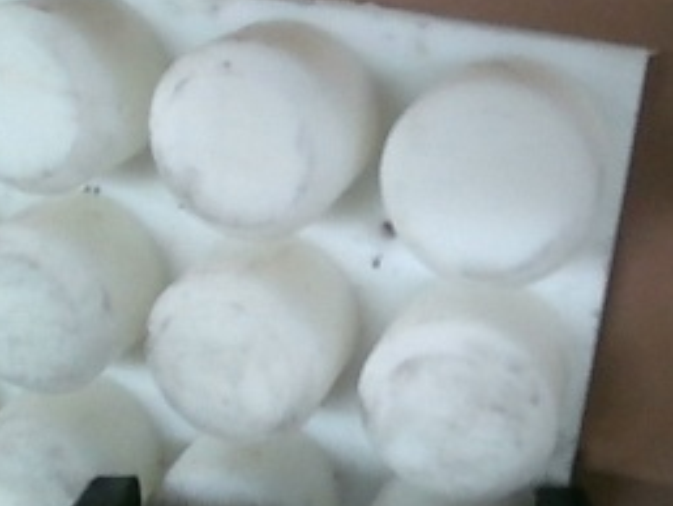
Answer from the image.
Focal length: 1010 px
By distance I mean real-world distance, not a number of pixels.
Measure the straight-line distance from the point at x=463, y=361 to the point at x=71, y=50.
~0.065 meters

how far away is the point at x=588, y=194 from the camera in this shot
~0.120 meters

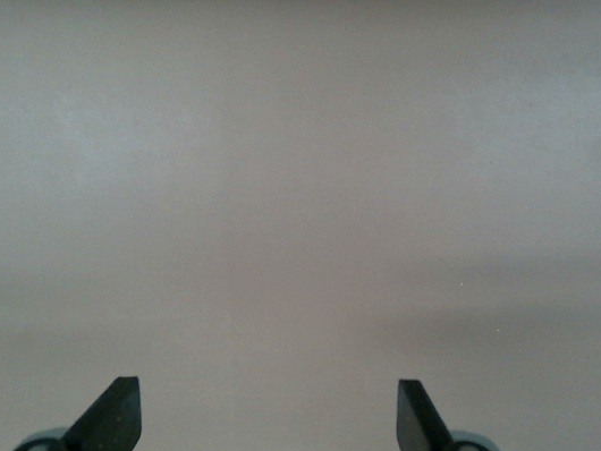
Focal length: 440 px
Measure the straight-line distance from the point at x=188, y=244 to the point at x=186, y=263.
~0.025 meters

how far away is the point at x=218, y=163 from the camera in this shot
~0.550 meters

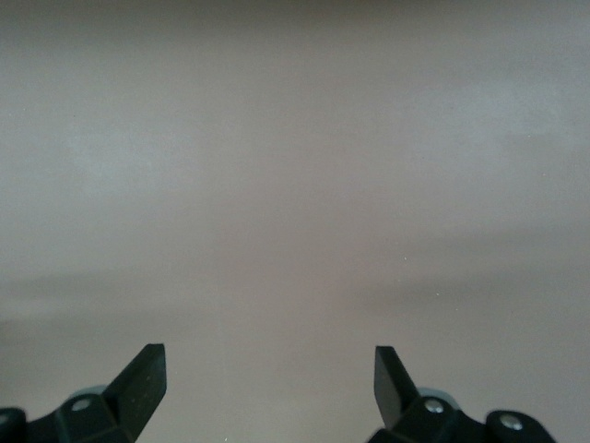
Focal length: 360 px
Measure the straight-line distance from the point at x=18, y=351 to the point at x=241, y=288.
~0.380 meters

how far away is the point at x=503, y=115 from the camera in this shot
~0.539 meters

